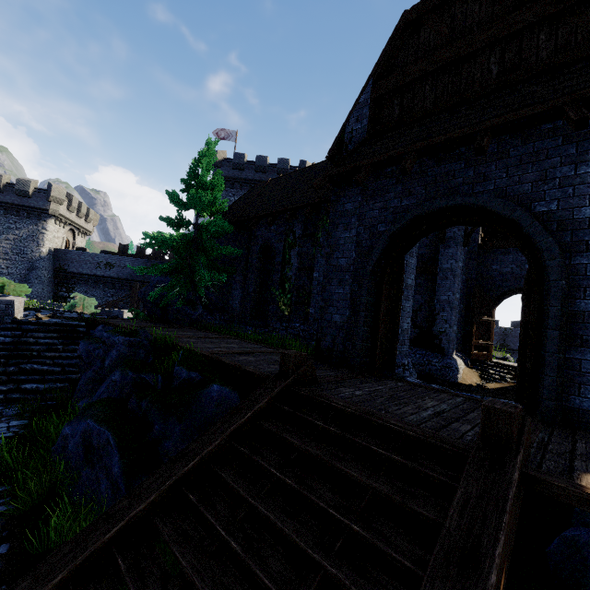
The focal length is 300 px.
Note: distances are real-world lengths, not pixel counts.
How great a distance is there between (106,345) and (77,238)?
1614 inches

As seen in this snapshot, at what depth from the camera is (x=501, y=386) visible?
42.4 ft

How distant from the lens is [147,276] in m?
35.0

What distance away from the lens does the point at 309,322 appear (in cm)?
1205

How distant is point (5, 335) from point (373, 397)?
11.5 meters

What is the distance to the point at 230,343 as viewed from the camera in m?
9.59

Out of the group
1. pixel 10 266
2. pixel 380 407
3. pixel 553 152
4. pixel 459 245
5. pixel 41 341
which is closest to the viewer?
pixel 380 407

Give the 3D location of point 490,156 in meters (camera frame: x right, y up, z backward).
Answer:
(3.77, 2.67, -5.68)

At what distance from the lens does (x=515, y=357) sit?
1419 inches

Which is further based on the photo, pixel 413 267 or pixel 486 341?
pixel 486 341

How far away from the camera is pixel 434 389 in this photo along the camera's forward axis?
5973mm

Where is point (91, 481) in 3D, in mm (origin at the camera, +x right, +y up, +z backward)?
(-3004, -2759, -4359)

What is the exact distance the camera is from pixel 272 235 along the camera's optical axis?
580 inches

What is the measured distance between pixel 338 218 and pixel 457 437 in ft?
19.5

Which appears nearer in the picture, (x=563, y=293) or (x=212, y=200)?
(x=563, y=293)

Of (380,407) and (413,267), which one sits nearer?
(380,407)

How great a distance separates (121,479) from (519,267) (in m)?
17.5

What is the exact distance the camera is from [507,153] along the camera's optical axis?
549 cm

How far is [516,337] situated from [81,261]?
52.6 m

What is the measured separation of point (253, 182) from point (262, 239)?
2140 centimetres

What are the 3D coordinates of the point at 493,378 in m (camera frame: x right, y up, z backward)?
(9.32, -3.91, -13.84)

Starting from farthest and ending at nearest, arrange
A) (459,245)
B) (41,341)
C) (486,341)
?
(486,341)
(459,245)
(41,341)

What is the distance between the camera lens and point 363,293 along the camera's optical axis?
6.95 metres
